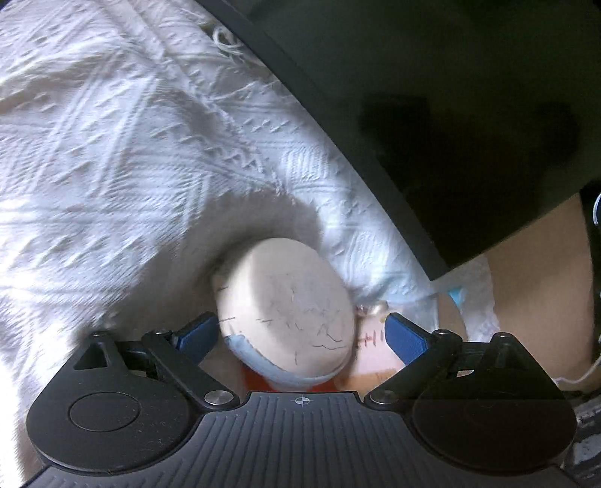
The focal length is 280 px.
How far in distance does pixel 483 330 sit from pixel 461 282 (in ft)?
0.41

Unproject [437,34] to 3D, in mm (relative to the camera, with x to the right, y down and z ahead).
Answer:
(88, -139, 127)

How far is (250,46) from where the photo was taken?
0.552 ft

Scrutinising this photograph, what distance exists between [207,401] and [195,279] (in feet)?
0.28

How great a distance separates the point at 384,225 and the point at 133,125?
0.762 ft

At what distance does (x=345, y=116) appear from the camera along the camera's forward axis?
17.8cm

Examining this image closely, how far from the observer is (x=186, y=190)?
0.416ft

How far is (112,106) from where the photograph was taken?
107 millimetres

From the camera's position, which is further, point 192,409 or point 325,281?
point 325,281

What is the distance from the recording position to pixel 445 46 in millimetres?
130

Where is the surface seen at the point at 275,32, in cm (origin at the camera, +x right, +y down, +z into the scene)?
(-1.9, -15.5, 15.9)

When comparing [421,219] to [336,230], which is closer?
[421,219]

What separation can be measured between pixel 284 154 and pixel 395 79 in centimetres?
12.0

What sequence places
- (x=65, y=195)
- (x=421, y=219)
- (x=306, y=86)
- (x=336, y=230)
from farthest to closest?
(x=336, y=230)
(x=421, y=219)
(x=306, y=86)
(x=65, y=195)

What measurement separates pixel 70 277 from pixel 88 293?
0.01 m

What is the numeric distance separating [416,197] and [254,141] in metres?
0.14

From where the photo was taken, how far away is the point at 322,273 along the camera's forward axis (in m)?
0.19

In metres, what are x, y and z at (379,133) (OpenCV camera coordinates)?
(0.053, -0.079, 0.177)

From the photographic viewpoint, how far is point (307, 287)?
17.0 cm

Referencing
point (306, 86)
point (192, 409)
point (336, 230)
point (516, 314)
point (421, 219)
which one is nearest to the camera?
point (192, 409)

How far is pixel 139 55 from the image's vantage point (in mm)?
123

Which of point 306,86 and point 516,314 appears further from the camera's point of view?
point 516,314

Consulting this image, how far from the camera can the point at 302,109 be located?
238mm
